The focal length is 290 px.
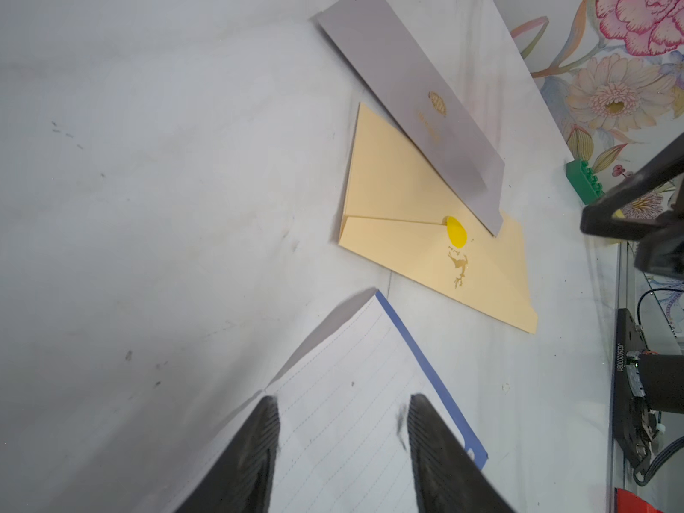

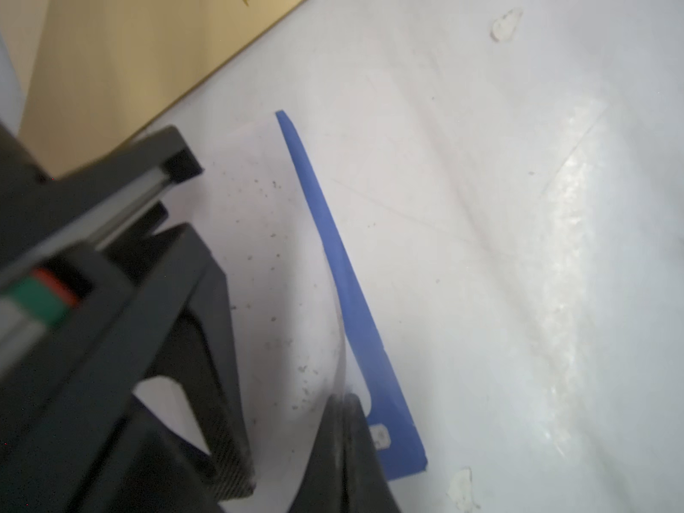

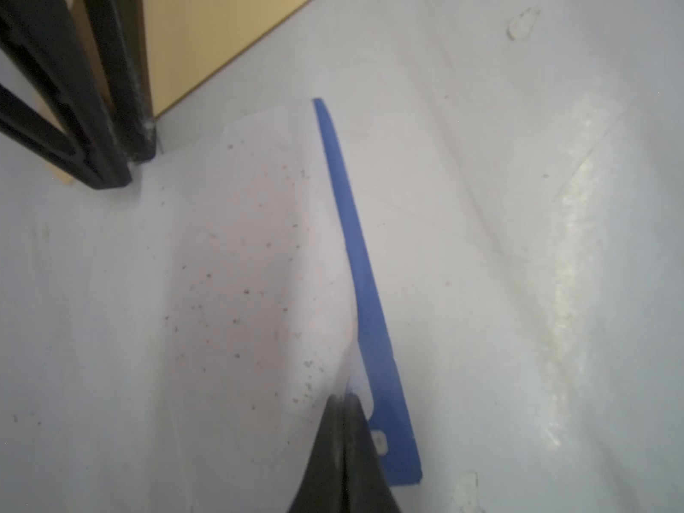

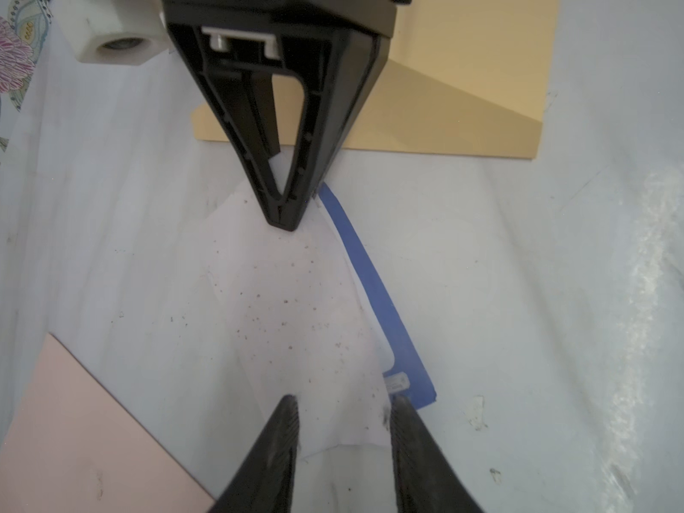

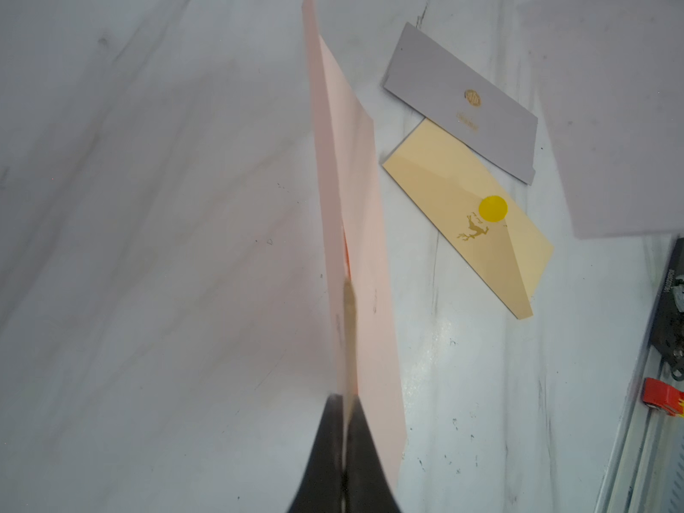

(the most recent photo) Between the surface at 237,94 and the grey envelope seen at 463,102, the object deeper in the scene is the grey envelope seen at 463,102.
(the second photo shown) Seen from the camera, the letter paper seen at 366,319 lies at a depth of 9.9 centimetres.
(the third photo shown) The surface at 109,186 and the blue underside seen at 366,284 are 10.4 centimetres apart.
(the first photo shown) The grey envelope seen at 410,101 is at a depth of 24.1 centimetres.
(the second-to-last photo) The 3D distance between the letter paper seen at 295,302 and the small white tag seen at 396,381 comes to 6.8 centimetres.
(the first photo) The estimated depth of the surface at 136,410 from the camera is 10.4 centimetres.
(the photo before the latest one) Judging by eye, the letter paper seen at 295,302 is 16.7 centimetres from the camera.
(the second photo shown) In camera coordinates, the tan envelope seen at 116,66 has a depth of 12.0 centimetres.
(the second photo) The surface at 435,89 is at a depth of 9.4 centimetres.
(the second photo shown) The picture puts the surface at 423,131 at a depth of 9.5 centimetres.
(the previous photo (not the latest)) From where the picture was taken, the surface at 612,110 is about 12.4 centimetres away.
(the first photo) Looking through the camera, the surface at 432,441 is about 7.4 centimetres away.
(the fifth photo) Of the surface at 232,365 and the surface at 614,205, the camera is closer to the surface at 232,365.
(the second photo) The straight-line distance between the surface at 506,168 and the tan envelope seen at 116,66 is 15.8 centimetres.
